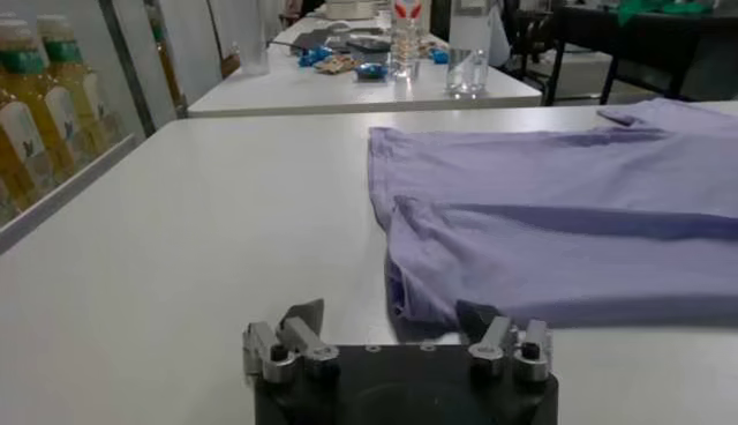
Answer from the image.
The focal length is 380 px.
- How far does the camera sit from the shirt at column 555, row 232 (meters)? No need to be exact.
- 0.30 m
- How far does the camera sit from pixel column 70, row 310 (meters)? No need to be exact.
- 0.24 m
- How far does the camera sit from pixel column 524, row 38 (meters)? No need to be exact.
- 3.14 m
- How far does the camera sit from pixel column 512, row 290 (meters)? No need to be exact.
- 0.26 m
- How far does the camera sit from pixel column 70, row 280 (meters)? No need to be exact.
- 0.27 m
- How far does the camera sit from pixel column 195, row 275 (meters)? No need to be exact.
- 0.27 m
